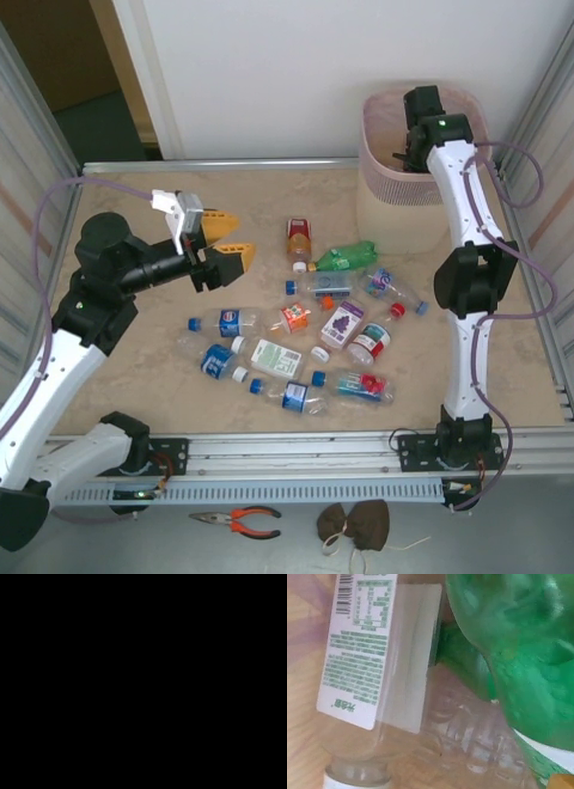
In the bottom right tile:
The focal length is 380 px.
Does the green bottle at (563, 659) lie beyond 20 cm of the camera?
no
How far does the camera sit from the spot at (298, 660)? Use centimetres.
21.8
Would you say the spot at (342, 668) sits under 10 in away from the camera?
yes
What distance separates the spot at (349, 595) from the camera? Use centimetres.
21.3
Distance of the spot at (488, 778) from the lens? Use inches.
9.7
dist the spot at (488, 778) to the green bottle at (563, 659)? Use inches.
5.3
